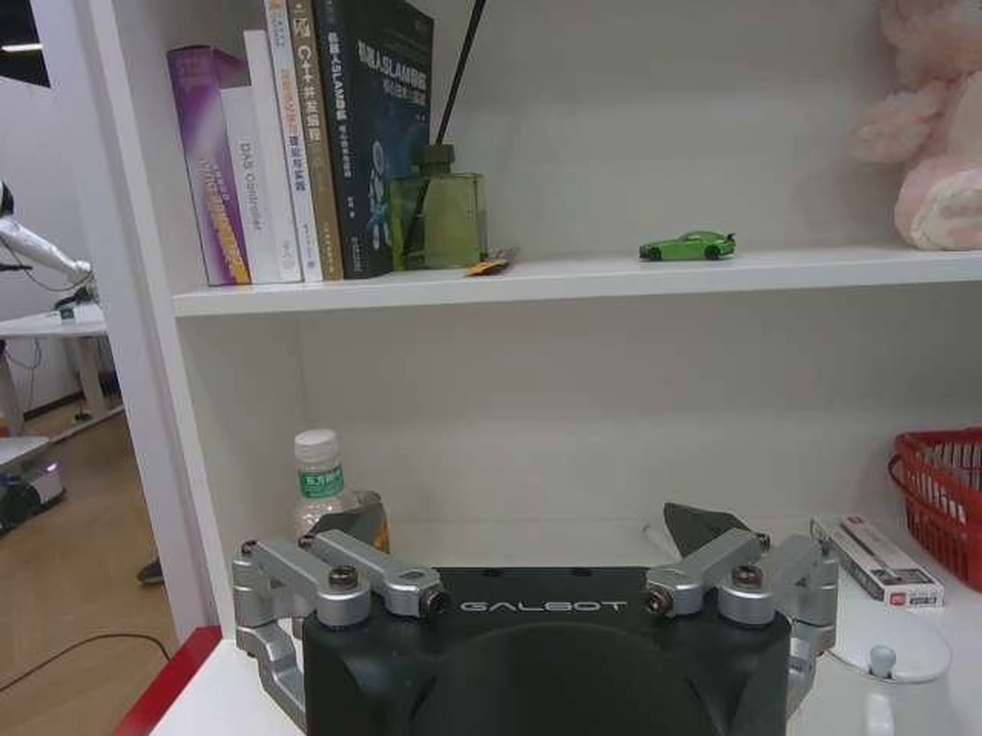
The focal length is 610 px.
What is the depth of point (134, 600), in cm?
194.9
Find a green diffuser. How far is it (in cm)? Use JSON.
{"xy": [438, 215], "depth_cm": 58.1}
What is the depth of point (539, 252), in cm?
70.3
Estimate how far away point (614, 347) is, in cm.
72.7
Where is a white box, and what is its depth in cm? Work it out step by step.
Location: (875, 557)
Opposite edges: (820, 517), (927, 607)
Size in pixels = sqrt((927 - 820)^2 + (607 - 517)^2) = 140 px
Actual size: about 14.2 cm
Distance from the camera = focal length * actual size / size in pixels = 610 * 14.2 / 140 = 61.9 cm
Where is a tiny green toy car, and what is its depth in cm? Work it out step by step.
Location: (689, 247)
Opposite edges: (640, 246), (735, 246)
Size in pixels = 735 - 640 = 95 px
Actual size: about 8.1 cm
Distance from the camera = focal length * actual size / size in pixels = 610 * 8.1 / 95 = 52.0 cm
